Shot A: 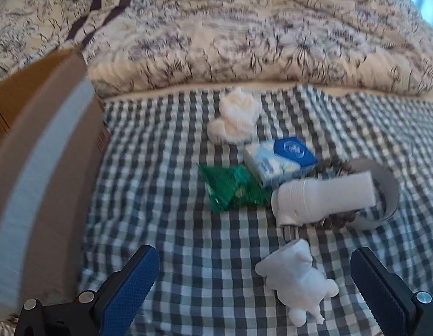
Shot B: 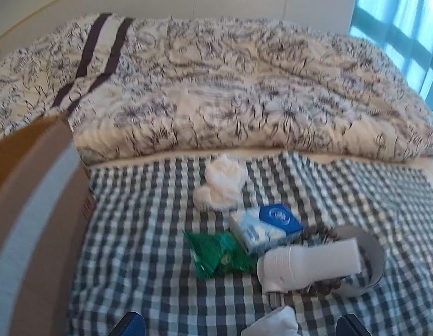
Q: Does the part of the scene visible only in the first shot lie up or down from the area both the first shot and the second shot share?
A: down
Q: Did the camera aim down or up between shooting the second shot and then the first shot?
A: down
